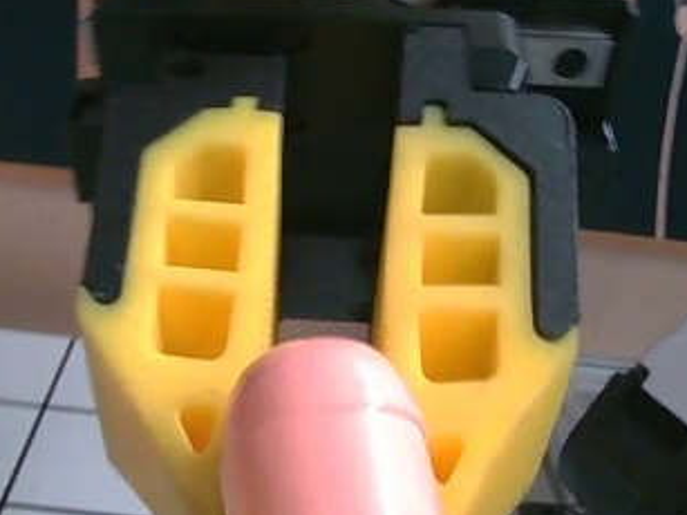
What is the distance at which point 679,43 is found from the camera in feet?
2.189

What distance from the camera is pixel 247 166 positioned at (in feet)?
0.420

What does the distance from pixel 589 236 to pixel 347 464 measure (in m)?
0.675

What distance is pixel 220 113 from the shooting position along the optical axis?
13.3cm

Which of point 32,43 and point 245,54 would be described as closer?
point 245,54

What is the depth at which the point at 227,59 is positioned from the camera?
0.142 metres

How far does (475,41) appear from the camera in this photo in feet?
0.470

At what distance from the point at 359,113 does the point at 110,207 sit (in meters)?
0.051

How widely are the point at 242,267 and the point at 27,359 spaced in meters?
0.562

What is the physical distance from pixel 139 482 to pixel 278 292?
0.226 feet

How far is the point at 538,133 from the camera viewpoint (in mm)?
133

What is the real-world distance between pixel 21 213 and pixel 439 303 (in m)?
0.641

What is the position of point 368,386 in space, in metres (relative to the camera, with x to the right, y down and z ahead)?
(0.002, 0.013, 0.088)

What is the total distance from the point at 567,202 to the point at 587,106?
4.2cm

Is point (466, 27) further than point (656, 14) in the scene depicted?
No

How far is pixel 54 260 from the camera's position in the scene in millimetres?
717

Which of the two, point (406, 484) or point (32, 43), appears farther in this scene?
point (32, 43)

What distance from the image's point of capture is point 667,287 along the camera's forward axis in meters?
0.748

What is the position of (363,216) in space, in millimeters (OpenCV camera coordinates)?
(4, -8, 172)

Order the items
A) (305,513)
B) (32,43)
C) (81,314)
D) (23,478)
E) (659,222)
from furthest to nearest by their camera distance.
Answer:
(659,222) > (32,43) > (23,478) > (81,314) > (305,513)

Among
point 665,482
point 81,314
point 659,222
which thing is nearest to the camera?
point 81,314

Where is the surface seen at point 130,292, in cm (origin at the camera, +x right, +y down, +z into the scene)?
(-2.9, 0.5, 11.7)

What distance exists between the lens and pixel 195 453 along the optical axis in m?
0.107
